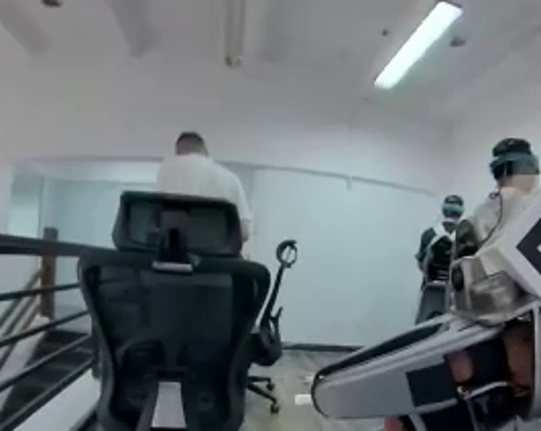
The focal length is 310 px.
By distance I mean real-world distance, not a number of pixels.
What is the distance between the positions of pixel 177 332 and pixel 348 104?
12.658 ft

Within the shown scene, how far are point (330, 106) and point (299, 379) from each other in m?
3.208

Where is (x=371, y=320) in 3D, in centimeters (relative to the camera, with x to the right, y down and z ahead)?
(131.6, 128.5, 371.2)

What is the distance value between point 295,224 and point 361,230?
32.67 inches

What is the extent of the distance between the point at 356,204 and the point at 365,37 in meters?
1.898

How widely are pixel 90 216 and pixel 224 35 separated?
134.11 inches

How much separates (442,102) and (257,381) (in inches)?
164.69

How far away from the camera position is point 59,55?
3.513 meters

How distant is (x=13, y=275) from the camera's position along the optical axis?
94.21 inches

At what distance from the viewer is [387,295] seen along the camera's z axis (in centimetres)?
378.5

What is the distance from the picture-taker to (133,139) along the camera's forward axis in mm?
3565

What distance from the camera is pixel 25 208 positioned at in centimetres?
414.0

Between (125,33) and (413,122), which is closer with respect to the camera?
(125,33)

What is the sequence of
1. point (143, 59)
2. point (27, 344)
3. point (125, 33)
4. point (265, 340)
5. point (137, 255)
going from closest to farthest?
point (137, 255) < point (265, 340) < point (27, 344) < point (125, 33) < point (143, 59)

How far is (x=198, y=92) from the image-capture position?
12.240 feet

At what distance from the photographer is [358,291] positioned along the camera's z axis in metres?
3.738

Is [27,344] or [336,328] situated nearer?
[27,344]

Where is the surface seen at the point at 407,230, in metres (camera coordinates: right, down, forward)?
(1.785, 0.148, 3.936)

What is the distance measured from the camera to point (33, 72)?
3.439m

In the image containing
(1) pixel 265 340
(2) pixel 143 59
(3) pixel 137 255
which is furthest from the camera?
(2) pixel 143 59

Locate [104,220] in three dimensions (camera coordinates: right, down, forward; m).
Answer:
(-2.698, -0.010, 4.639)

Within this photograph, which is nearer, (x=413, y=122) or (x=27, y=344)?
(x=27, y=344)

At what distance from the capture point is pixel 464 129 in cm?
388.4
